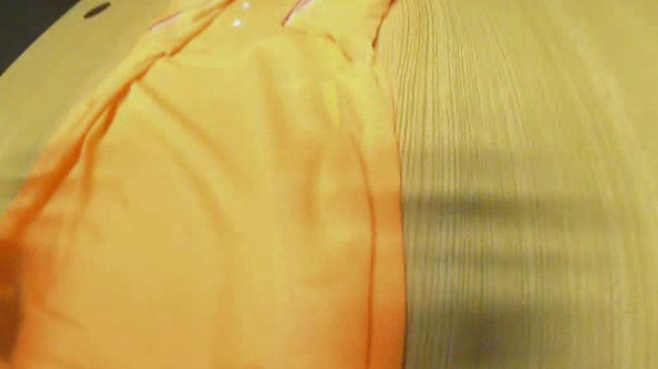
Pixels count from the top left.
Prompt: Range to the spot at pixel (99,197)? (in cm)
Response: About 24 centimeters.

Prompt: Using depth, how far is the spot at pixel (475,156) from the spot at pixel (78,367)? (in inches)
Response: About 10 inches apart.

